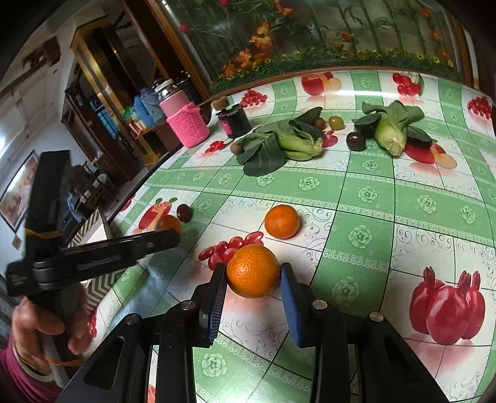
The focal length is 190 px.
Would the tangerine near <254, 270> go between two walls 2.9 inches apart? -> yes
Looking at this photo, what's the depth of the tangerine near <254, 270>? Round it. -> 4 inches
